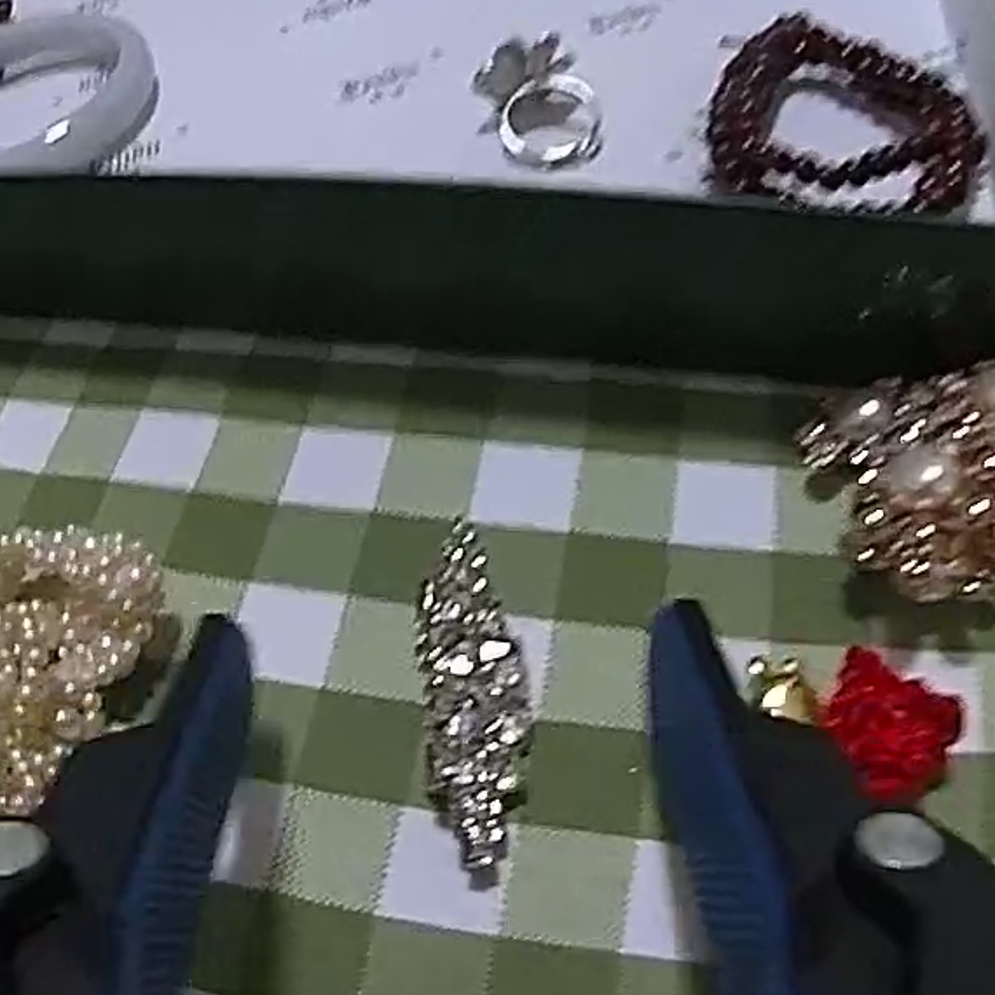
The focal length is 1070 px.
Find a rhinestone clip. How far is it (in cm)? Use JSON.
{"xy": [475, 718], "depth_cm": 12.5}
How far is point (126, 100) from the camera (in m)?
0.228
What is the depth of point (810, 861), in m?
0.075
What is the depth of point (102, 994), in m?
0.064
